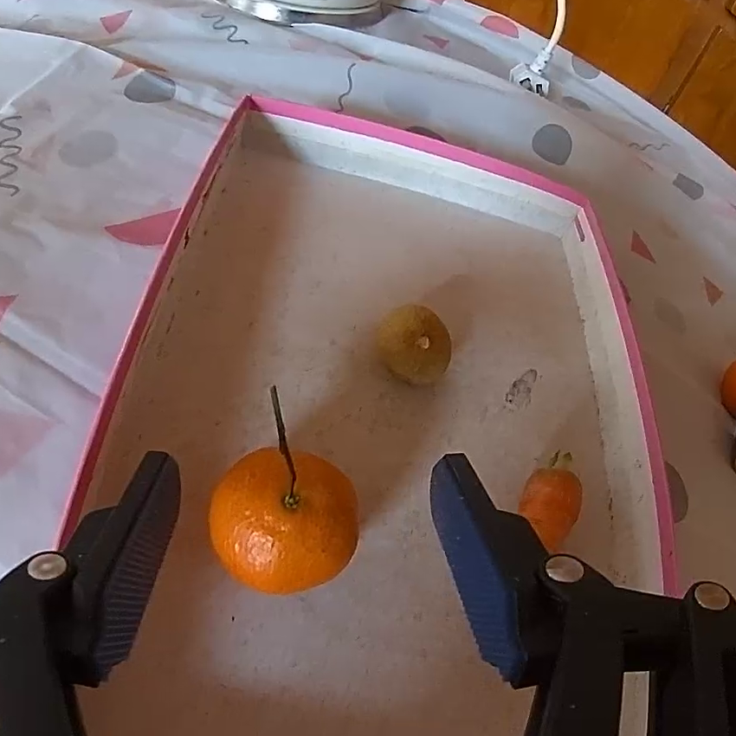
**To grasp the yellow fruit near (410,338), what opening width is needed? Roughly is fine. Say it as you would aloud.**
one inch

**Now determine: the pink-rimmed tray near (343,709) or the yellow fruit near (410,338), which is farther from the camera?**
the yellow fruit

